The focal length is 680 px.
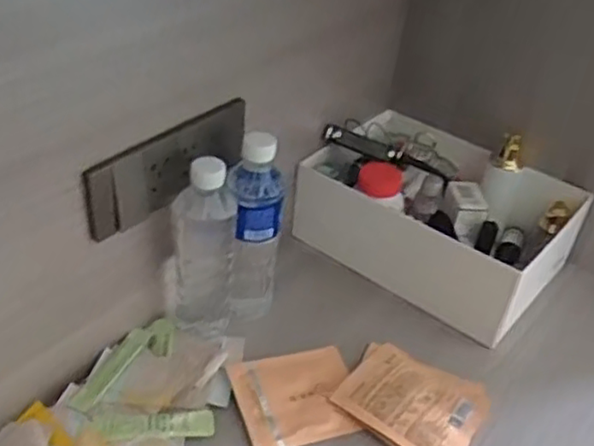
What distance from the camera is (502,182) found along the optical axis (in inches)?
33.98

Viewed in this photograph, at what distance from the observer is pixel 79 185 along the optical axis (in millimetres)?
574

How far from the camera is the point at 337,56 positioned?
0.865 meters

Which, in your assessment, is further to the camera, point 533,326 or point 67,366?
point 533,326

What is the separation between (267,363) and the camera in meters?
0.720

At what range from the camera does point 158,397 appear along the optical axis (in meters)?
0.656

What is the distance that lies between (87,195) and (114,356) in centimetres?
18.5

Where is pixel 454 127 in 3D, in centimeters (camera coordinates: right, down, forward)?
(22.4, -13.6, 99.0)

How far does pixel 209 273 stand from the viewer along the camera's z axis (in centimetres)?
69.7

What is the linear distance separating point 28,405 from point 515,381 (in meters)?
0.489

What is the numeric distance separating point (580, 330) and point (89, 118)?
586 millimetres

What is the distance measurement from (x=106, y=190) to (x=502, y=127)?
60.2 cm

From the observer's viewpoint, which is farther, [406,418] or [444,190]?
[444,190]

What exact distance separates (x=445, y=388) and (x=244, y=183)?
0.296 metres

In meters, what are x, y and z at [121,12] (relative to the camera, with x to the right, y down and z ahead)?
(-0.138, -0.165, 0.530)

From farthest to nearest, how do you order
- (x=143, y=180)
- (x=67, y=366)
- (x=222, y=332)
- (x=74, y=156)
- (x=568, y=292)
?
(x=568, y=292)
(x=222, y=332)
(x=67, y=366)
(x=143, y=180)
(x=74, y=156)

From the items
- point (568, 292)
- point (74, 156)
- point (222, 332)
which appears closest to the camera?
point (74, 156)

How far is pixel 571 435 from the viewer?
69.1 cm

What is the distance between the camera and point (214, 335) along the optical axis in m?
0.751

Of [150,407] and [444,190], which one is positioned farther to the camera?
[444,190]

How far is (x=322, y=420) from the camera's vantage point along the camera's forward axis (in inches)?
26.26

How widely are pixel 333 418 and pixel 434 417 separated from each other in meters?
0.098

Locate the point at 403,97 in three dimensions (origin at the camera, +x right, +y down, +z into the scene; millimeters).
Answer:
(146, -172, 949)
